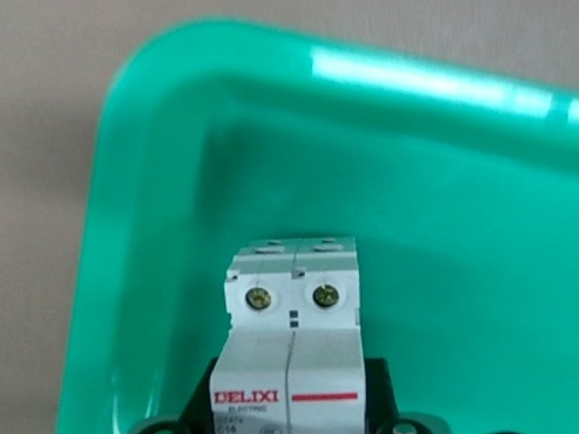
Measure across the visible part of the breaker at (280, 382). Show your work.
True span ≈ 3.6 cm
Edges: (210, 385), (363, 380)
Apparent span = √((363 - 210)² + (385 - 380)²) = 153 px
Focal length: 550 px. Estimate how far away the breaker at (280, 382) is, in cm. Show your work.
Distance from the camera = focal length × true span / apparent span = 550 × 3.6 / 153 = 12.9 cm
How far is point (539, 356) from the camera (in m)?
0.195
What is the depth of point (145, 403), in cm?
19.7
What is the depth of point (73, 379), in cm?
17.7
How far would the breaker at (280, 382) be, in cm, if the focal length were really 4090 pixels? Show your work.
Distance from the camera = focal length × true span / apparent span = 4090 × 3.6 / 153 = 96.2 cm
